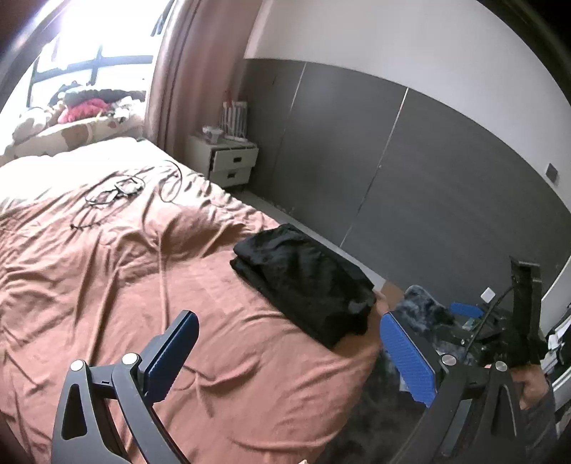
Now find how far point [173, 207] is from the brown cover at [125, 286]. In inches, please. about 10 in
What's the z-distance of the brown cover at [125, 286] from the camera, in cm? about 35 cm
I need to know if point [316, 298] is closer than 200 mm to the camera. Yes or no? no
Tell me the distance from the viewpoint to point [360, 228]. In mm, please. about 1302 mm
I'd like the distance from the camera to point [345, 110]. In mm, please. about 1069 mm
